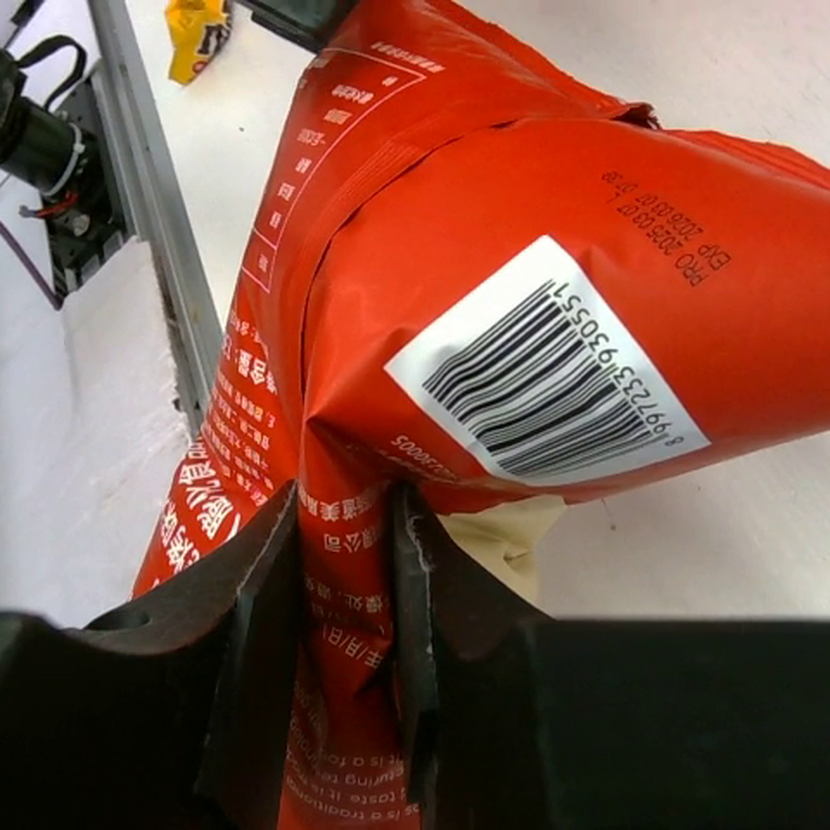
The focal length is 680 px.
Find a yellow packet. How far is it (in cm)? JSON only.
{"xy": [201, 25], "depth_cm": 49.1}
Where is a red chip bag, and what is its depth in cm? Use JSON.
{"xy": [516, 293], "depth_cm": 9.9}
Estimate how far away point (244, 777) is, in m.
0.08
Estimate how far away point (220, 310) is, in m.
0.44
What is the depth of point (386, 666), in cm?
12.6
